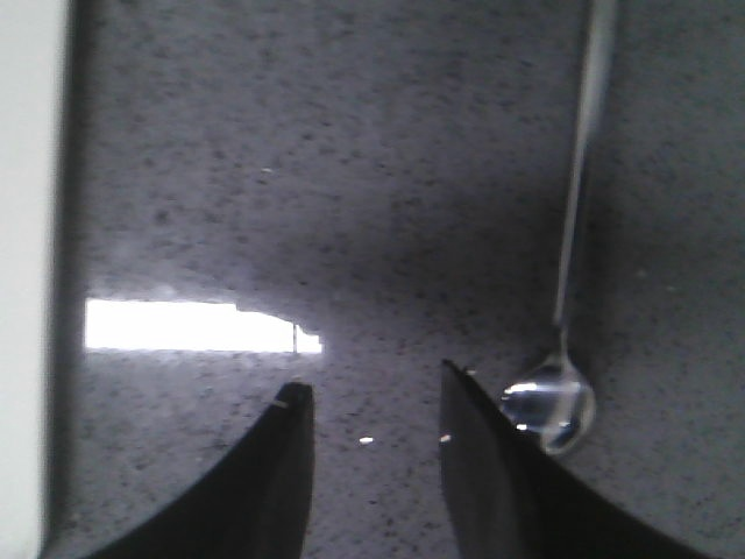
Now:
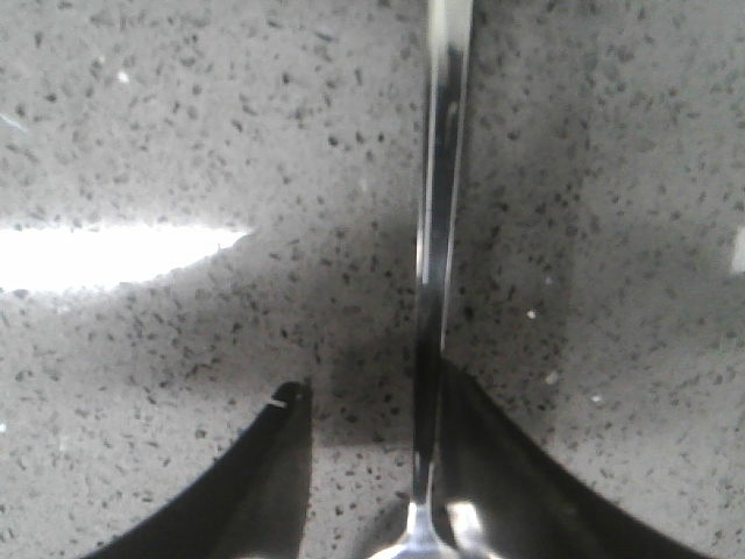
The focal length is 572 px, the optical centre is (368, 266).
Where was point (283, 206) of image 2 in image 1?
[486, 153]
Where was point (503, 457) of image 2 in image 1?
on the gripper
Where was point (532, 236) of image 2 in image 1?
[631, 179]
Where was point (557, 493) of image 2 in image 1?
on the gripper
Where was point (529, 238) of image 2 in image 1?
[629, 179]
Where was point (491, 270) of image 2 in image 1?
[606, 198]
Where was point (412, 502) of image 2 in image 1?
[549, 352]
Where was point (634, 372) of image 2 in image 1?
[695, 272]
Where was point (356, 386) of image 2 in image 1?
[519, 268]
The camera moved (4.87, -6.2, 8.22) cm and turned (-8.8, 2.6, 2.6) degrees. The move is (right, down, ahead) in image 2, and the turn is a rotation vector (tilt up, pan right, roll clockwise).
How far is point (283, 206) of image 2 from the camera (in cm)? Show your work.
Match in image 1: (486, 153)
Lens distortion: small
Corrected for the turn = (486, 153) rotated by (8.8, -2.6, -2.6) degrees = (456, 55)
Parallax in x = 456 − 283 = 173 px
Pixels from centre = 456 − 368 = 88 px
Depth = (focal length × move right − pixels from centre × move ahead) / parallax = (572 × 4.87 − 88 × 8.22) / 173 = (2785.64 − 723.36) / 173 = 2062.28 / 173 = 11.9 cm
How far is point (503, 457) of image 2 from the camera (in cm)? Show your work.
Match in image 1: it moves with the camera, so can't triangulate
Depth by eye ≈ 8.3 cm
